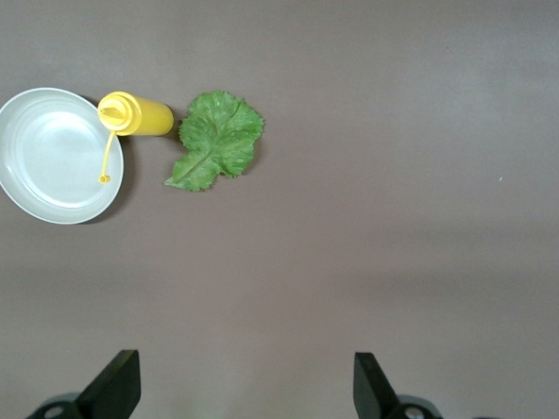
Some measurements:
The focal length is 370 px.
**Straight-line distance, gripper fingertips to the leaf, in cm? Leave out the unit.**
42

